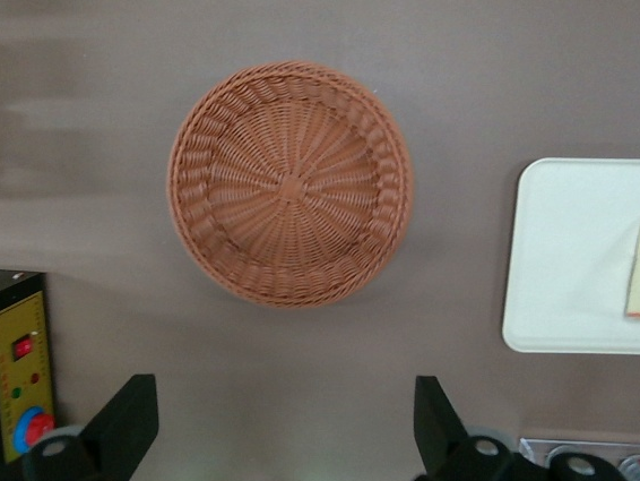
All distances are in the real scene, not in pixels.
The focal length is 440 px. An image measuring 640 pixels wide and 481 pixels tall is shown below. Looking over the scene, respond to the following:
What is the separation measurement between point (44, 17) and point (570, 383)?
85.3 cm

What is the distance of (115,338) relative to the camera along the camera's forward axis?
631 mm

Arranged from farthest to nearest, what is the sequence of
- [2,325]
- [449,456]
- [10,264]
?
[10,264] → [2,325] → [449,456]

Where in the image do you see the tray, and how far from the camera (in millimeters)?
(568, 258), 583 millimeters

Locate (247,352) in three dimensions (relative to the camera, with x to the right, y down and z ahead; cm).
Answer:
(-10.5, 16.1, 62.9)

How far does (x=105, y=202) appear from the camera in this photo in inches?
23.16

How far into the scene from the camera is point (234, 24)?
0.535 m

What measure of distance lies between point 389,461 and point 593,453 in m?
0.299

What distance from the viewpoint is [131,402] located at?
0.128 meters

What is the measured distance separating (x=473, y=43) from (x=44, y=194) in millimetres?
588

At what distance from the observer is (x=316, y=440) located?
2.154ft

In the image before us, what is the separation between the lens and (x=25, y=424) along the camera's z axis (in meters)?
0.584

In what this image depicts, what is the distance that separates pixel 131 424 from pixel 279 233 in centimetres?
45.3

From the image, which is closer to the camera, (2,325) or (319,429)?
(2,325)

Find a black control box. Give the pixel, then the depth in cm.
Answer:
(2, 360), 53.9 cm

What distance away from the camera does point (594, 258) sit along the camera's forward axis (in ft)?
1.909

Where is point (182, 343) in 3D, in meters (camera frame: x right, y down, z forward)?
(-0.198, 0.148, 0.630)

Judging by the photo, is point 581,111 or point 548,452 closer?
point 581,111

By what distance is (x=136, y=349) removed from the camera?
63.4cm
